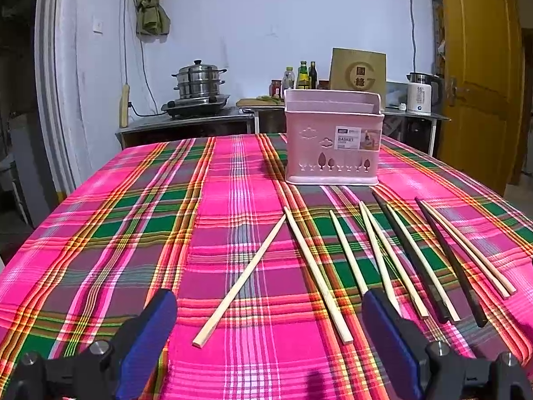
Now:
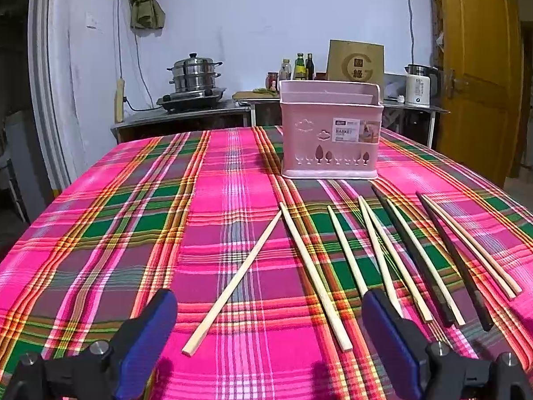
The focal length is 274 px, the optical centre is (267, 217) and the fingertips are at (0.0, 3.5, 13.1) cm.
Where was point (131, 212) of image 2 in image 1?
[140, 214]
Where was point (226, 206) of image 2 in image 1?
[232, 210]
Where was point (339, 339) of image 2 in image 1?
[340, 332]
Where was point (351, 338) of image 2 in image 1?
[351, 332]
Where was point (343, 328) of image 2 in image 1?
[344, 322]
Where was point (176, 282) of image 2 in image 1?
[186, 280]
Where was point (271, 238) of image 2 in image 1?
[276, 240]
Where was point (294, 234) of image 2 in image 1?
[298, 236]
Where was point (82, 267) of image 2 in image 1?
[93, 265]
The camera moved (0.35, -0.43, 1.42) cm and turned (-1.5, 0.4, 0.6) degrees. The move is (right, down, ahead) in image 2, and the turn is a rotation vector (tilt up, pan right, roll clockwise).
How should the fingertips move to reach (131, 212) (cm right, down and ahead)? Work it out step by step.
In image 1: (140, 214)
Lens distortion: too large to triangulate
Estimated depth ≈ 31.5 cm
Right of the camera ≈ -17.1 cm
Down from the camera ≈ -0.7 cm
Offset = (right, down, depth) - fingertips = (-17.1, -0.7, 31.5) - (0.0, 3.5, 13.1) = (-17.1, -4.2, 18.4) cm
Between the fingers? no
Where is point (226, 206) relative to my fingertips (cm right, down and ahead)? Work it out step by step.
In image 1: (232, 210)
Lens distortion: small
With the camera's turn undone = (232, 210) rotated by (1.5, -0.4, -0.6) degrees = (230, 203)
Shift in x = 230 - 226 = 4 px, too small to triangulate
Estimated depth ≈ 32.2 cm
Right of the camera = (x - centre x) · depth / focal length = (226 - 267) · 32.2 / 274 = -4.8 cm
Down from the camera = (y - centre y) · depth / focal length = (206 - 217) · 32.2 / 274 = -1.3 cm
Offset = (right, down, depth) - fingertips = (-4.8, -1.3, 32.2) - (0.0, 3.5, 13.1) = (-4.8, -4.8, 19.1) cm
Between the fingers? no
